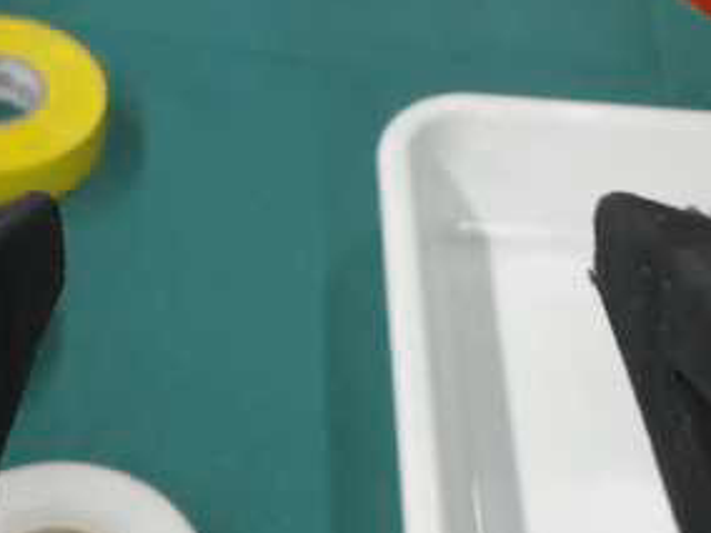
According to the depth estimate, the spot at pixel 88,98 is 0.51m from the camera.
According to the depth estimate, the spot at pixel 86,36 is 0.56m from the camera.
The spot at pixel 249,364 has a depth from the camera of 0.47m.
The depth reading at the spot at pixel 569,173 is 0.51m.
